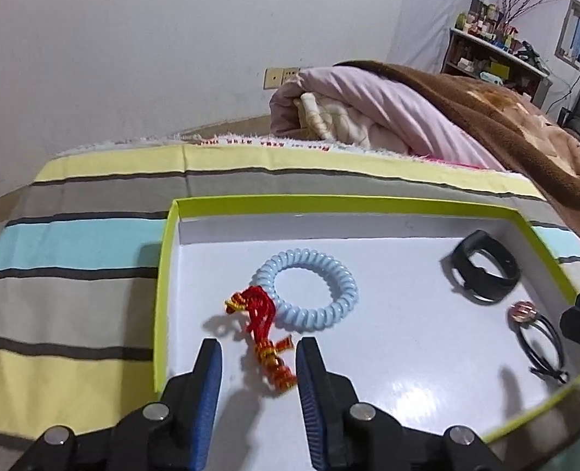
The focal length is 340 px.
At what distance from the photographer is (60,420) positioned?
0.104 metres

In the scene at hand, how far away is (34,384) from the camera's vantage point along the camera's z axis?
0.112 m

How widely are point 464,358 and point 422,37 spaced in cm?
208.3

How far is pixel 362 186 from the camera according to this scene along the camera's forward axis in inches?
10.84

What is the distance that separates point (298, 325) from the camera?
16.3cm

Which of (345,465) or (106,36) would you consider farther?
(106,36)

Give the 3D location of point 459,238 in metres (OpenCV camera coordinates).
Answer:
(0.137, 0.000, 0.246)

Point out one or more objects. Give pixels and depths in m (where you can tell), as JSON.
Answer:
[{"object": "light blue spiral hair tie", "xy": [309, 287]}, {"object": "black wristband", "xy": [485, 274], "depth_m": 0.195}]

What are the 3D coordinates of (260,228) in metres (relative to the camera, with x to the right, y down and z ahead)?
(-0.018, -0.004, 0.201)

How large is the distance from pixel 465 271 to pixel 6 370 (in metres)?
0.278

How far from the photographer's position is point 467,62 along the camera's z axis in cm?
183.7

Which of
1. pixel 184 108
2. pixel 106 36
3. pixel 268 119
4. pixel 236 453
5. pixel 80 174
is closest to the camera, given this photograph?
pixel 236 453

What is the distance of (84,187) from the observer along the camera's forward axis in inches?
8.75

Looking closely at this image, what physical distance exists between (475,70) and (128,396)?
99.53 inches

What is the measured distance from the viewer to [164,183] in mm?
240

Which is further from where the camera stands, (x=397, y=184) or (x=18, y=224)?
(x=397, y=184)

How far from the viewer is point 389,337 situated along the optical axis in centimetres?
17.0

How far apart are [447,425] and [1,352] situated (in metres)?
0.234
